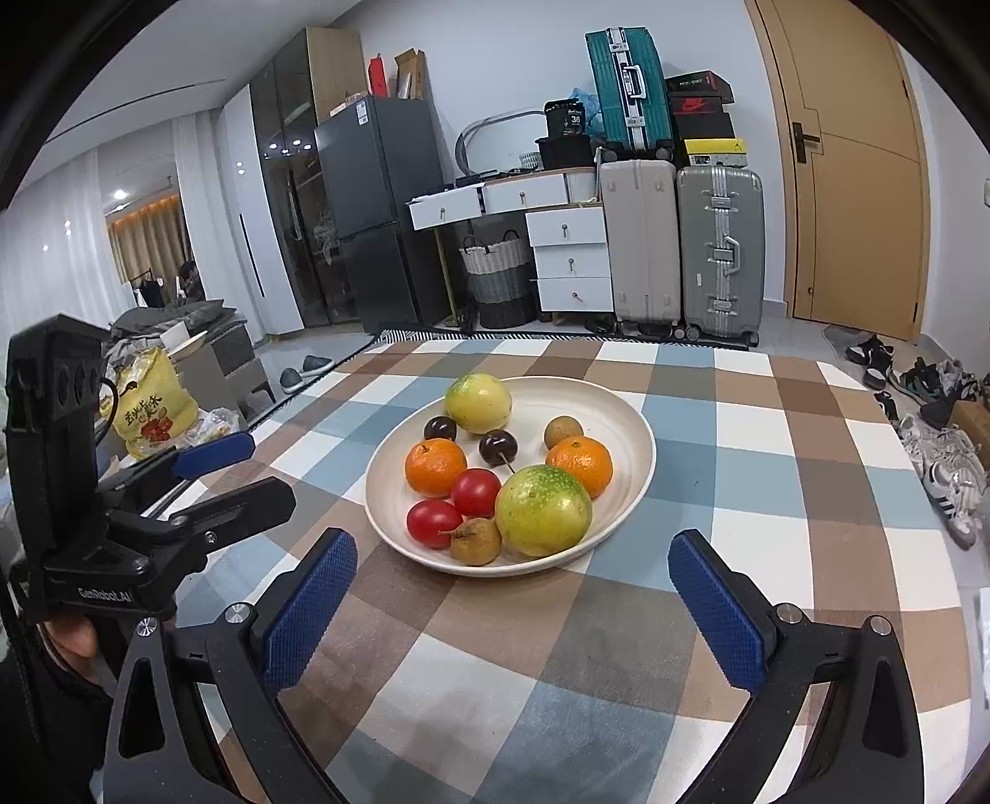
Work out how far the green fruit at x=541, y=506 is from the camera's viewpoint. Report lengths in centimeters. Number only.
19.0
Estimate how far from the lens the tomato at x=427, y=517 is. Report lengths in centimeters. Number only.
22.2
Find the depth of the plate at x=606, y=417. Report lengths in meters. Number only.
0.309
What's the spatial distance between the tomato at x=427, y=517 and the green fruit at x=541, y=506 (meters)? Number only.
0.075
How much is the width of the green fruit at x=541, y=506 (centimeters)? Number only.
5.1
